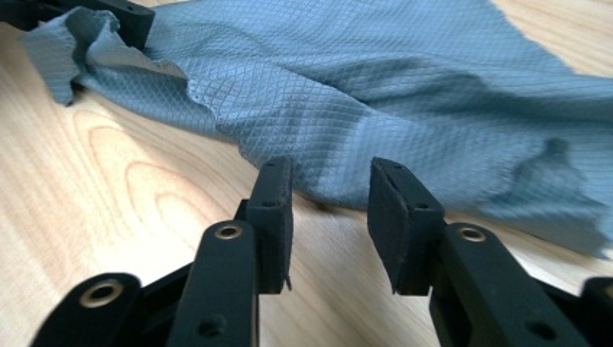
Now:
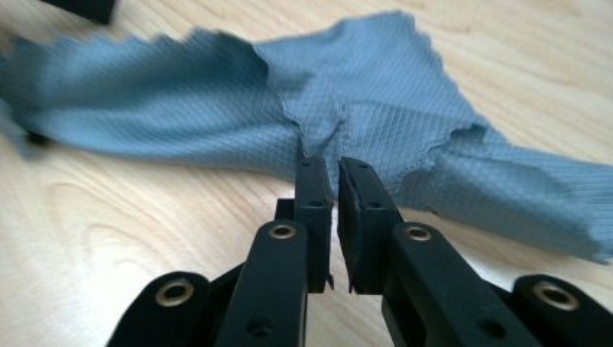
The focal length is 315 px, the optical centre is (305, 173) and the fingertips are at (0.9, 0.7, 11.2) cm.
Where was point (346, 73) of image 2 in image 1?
[381, 6]
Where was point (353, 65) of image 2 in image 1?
[391, 3]
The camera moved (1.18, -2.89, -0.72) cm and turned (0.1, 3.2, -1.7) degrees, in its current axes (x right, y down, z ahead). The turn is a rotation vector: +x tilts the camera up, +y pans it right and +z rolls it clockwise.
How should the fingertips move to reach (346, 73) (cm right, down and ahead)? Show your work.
Match in image 1: (381, 6)
Lens distortion: small
Without the rotation = (381, 6) rotated by (-0.1, -3.2, 1.7) degrees = (367, 11)
Disparity in y = 11 - 73 = -62 px
Pixels from centre = 11 - 173 = -162 px
Depth = (focal length * move down - pixels from centre * move ahead) / disparity = (315 * (-2.89) - (-162) * (-0.72)) / (-62) = (-910.35 - 116.64) / (-62) = -1026.99 / (-62) = 16.6 cm
Right of the camera = (x - centre x) * depth / focal length = (346 - 305) * 16.6 / 315 = 2.2 cm
Down from the camera = (y - centre y) * depth / focal length = (73 - 173) * 16.6 / 315 = -5.3 cm
From the fingertips = (right, down, depth) - fingertips = (2.2, -5.3, 16.6) - (0.9, 0.7, 11.2) = (1.3, -6.0, 5.4) cm
If I closed now, would that point be between the fingertips? no
